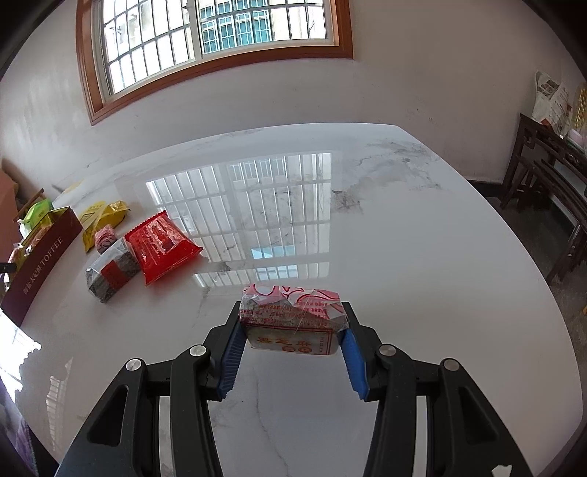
(1) How far off is point [284, 224] from whoever took this picture?
Solution: 217 mm
(2) Point [323, 337] is how far from the camera?
Solution: 103 mm
(3) Tell me by how much point [142, 334] is farther from the camera than point [195, 363].
Solution: 69 mm
(4) Which object has the greater depth, point [276, 137] or point [177, 195]?
Solution: Point [276, 137]
(5) Give the 3D distance separating point [142, 334] and point [468, 321].
Solution: 249 mm
(6) Would point [468, 321] be more than 200 mm from the camera in this shot? Yes or no?
Solution: No
